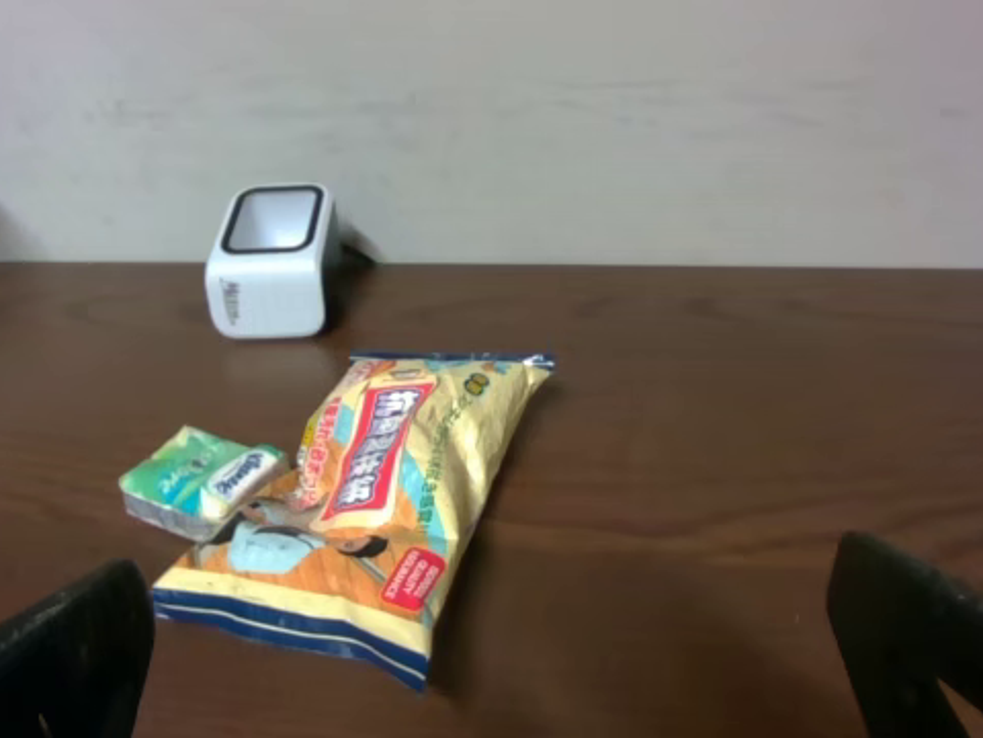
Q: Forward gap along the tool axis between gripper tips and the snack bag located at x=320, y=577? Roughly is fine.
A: 0.13 metres
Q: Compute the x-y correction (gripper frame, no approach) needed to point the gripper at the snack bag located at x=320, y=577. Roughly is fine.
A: 0.06 metres to the left / 0.11 metres down
